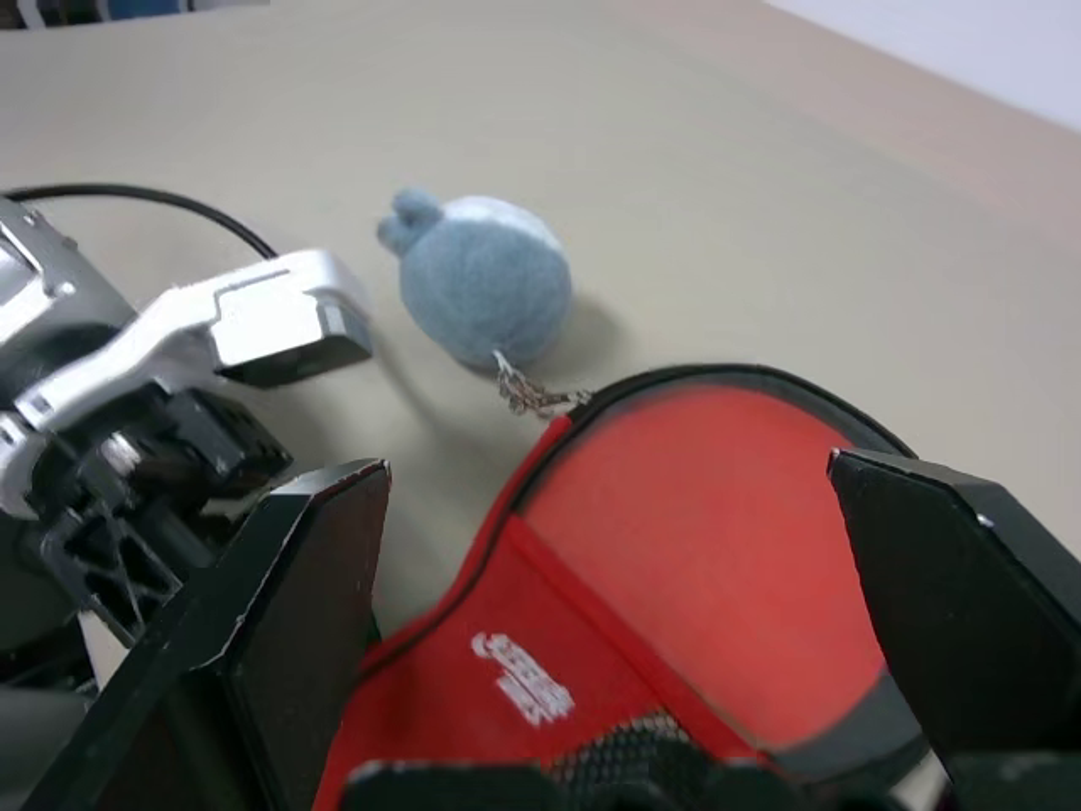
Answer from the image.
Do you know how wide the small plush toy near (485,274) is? It measures about 7.0 cm.
